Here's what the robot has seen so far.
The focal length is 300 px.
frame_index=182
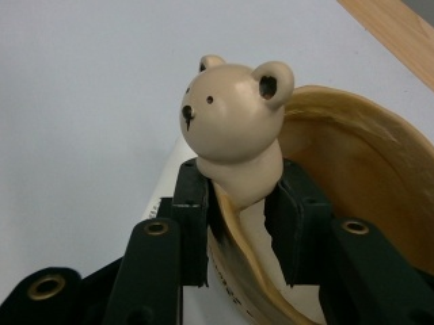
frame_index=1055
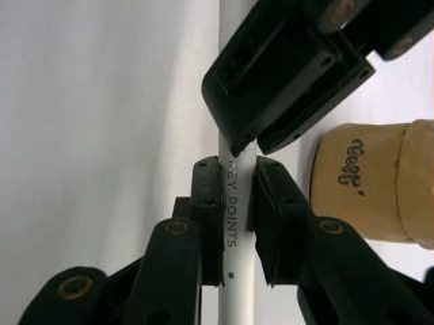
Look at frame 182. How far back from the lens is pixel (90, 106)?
approximately 191 millimeters
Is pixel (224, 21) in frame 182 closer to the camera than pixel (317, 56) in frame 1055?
no
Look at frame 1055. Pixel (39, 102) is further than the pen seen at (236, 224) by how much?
approximately 27 millimeters
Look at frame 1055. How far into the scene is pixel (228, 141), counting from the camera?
approximately 88 millimeters
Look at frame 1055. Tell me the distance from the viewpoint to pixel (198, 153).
approximately 157 millimeters
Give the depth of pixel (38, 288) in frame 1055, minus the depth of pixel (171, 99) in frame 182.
-93 millimeters
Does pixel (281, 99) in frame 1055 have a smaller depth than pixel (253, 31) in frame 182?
yes
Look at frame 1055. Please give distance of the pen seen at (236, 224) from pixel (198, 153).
approximately 77 millimeters
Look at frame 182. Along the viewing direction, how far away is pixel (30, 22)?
approximately 227 millimeters
